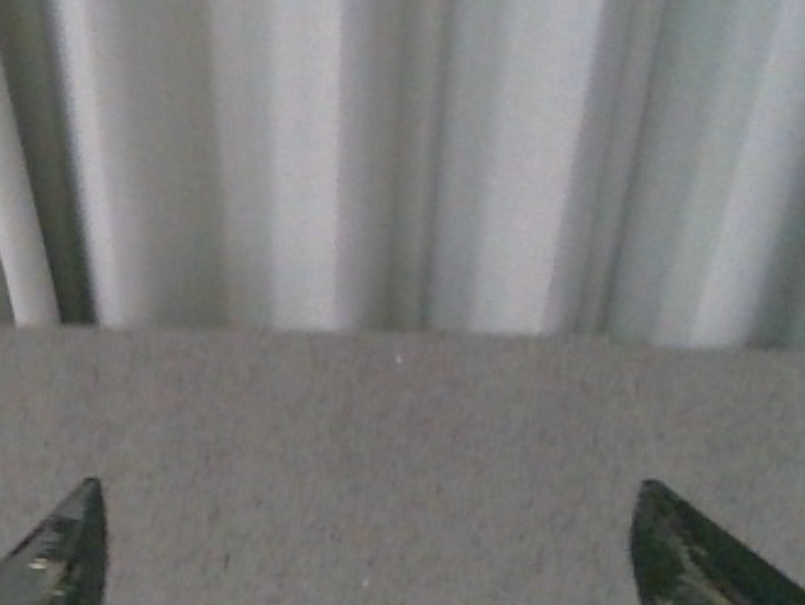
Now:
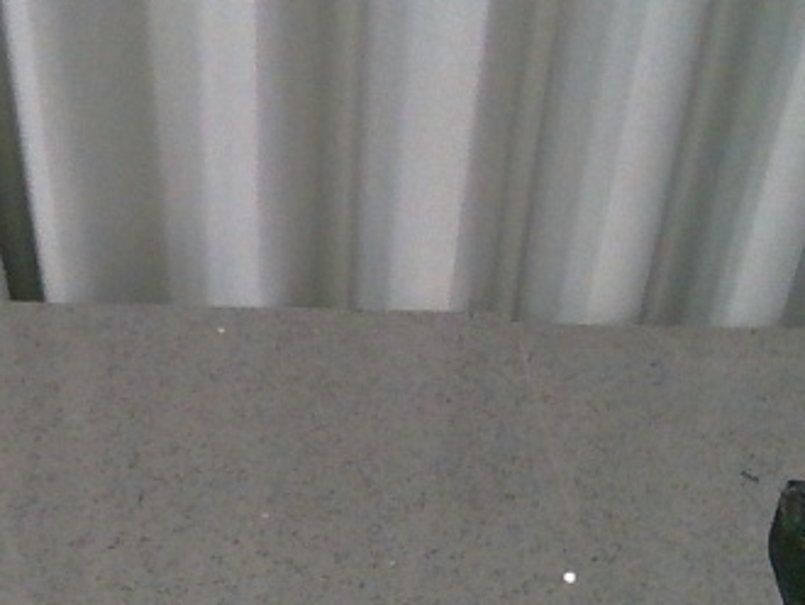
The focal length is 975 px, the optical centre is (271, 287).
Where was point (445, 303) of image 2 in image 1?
[537, 326]
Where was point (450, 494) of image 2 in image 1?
[570, 555]
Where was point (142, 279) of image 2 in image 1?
[202, 297]
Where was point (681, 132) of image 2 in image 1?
out of view
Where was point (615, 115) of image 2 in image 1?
[734, 122]
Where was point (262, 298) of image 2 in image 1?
[336, 321]
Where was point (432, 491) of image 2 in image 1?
[550, 552]
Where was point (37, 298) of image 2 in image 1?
[91, 322]
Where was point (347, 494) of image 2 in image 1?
[456, 556]
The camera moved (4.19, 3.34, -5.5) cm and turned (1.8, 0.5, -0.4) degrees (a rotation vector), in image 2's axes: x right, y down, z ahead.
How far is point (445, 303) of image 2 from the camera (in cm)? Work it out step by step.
Match in image 1: (537, 326)
Lens distortion: small
Without the rotation = (537, 326) rotated by (-1.8, -0.5, 0.4) degrees = (528, 358)
Shift in x = 528 - 445 = 83 px
Pixels from centre = 528 - 271 = 257 px
Depth = (focal length · move right - pixels from centre · move ahead) / shift = (975 · 4.19 - 257 · (-5.5)) / 83 = (4085.25 - (-1413.5)) / 83 = 5498.75 / 83 = 66.2 cm
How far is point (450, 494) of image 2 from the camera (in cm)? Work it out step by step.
Match in image 1: (570, 555)
Lens distortion: small
Without the rotation = (570, 555) rotated by (-1.8, -0.5, 0.4) degrees = (561, 590)
Shift in x = 561 - 450 = 111 px
Pixels from centre = 561 - 271 = 290 px
Depth = (focal length · move right - pixels from centre · move ahead) / shift = (975 · 4.19 - 290 · (-5.5)) / 111 = (4085.25 - (-1595)) / 111 = 5680.25 / 111 = 51.2 cm
